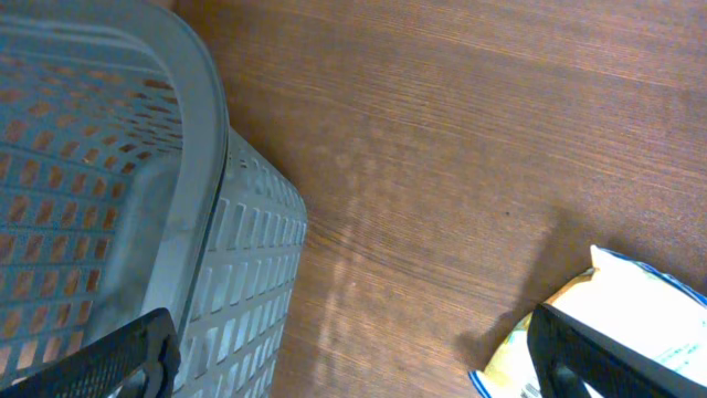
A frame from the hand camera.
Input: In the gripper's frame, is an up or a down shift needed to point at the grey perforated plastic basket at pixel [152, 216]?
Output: down
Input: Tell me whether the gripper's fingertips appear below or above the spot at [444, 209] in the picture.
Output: below
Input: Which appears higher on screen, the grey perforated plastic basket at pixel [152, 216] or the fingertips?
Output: the grey perforated plastic basket at pixel [152, 216]
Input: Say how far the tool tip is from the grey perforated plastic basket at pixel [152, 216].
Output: 42.1 centimetres
